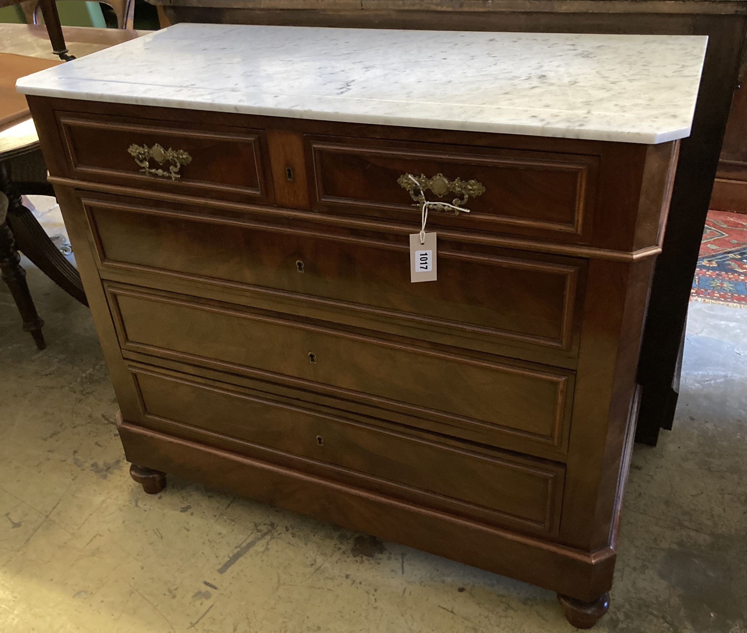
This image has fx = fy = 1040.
Q: What width must the gripper clear to close on the auction lot tag seen at [422, 258]?
A: 0.04 m, roughly.
Q: How far away does the long wide drawer seen at [355, 274] sit from the point where this was shot?
A: 1.74 m or so.
Q: Which measures more along its longest side: the long wide drawer seen at [355, 274] or the auction lot tag seen at [422, 258]?
A: That's the long wide drawer.
